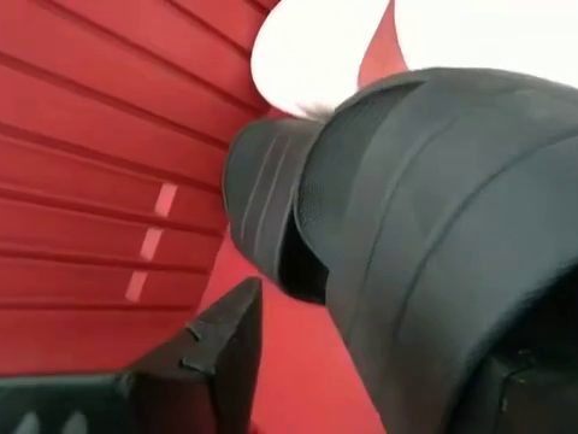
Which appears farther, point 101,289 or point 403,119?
point 101,289

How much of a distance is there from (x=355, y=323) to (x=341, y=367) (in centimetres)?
12.8

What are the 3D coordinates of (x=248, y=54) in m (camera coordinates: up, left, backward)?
(0.111, 0.028, -0.268)

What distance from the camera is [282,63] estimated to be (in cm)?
23.9

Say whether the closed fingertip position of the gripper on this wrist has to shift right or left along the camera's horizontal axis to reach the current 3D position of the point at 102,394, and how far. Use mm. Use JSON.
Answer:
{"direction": "left", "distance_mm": 27}

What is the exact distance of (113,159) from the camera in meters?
0.229

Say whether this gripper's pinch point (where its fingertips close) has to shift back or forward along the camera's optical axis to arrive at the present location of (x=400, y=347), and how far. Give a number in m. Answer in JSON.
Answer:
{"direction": "back", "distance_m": 0.024}

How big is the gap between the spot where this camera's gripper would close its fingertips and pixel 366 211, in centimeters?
2.5

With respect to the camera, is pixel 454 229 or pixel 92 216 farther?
pixel 92 216

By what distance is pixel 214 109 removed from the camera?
0.263m

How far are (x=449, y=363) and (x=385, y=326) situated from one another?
1.9 cm

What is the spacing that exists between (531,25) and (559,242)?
0.091m

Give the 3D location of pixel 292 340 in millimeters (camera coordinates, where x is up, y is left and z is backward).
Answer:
(-78, -2, -244)

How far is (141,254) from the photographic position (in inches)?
10.27

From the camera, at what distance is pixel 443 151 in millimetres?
86

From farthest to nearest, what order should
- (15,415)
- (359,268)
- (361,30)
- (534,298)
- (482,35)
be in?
(361,30) > (482,35) > (359,268) > (534,298) > (15,415)

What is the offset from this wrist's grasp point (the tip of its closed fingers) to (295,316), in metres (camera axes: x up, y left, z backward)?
(-0.042, 0.006, -0.136)

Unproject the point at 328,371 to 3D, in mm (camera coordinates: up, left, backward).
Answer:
(-89, -22, -223)

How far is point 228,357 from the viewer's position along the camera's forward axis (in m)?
0.068

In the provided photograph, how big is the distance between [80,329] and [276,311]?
12.6 centimetres

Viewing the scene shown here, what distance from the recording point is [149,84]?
23.0 centimetres

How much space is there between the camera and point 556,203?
0.065 m

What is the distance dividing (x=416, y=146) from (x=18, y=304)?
0.765ft

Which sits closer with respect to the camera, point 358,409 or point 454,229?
point 454,229

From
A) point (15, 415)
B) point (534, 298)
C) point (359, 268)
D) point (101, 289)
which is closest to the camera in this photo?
point (15, 415)

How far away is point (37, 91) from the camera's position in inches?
7.64

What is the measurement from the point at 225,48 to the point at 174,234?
12.9 cm
